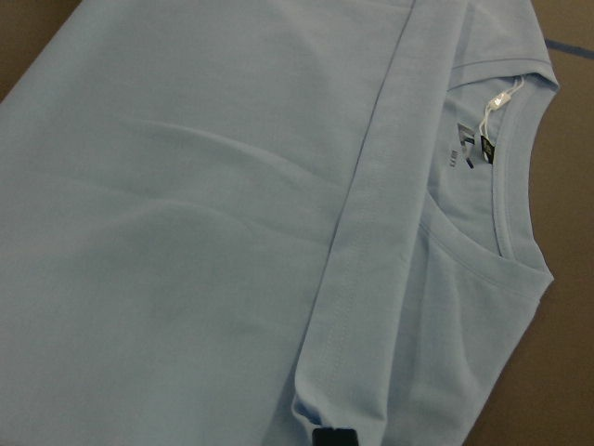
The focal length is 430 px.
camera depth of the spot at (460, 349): 23.2 centimeters
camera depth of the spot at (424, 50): 33.3 centimeters
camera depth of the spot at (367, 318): 23.6 centimeters
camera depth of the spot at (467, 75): 32.3 centimeters
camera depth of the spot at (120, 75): 30.5 centimeters
